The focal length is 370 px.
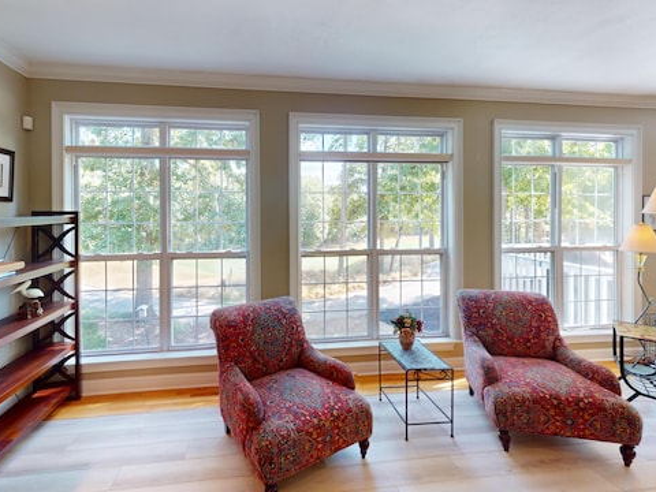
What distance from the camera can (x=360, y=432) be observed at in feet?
7.17

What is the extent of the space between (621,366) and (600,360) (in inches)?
41.3

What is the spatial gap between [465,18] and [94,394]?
3926mm

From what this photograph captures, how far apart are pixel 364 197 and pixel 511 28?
168cm

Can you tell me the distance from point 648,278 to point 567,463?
9.31ft

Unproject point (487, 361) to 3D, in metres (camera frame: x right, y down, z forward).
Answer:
(1.05, 0.78, 2.61)

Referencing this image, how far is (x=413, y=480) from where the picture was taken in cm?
213

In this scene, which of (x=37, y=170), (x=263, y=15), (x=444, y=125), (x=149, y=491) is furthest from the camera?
(x=444, y=125)

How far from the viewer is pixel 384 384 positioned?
3.36m

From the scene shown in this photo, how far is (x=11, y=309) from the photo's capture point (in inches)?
98.2

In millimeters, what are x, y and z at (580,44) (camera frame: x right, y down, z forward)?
(1806, -1465, 2891)

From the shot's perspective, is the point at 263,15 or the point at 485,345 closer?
the point at 263,15

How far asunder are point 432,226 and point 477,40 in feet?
5.48

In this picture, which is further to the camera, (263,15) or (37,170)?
(37,170)

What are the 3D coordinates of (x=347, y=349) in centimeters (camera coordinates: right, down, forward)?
(17, 97, 348)

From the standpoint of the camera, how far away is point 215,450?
2275mm

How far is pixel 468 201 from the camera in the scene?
3.77 metres

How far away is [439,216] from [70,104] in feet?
11.5

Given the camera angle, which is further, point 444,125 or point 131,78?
point 444,125

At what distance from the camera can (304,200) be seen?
3497 mm

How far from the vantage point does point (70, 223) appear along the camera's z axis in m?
2.65

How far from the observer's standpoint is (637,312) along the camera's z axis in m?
4.19

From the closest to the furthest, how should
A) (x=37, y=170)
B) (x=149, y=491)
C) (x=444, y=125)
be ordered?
(x=149, y=491)
(x=37, y=170)
(x=444, y=125)
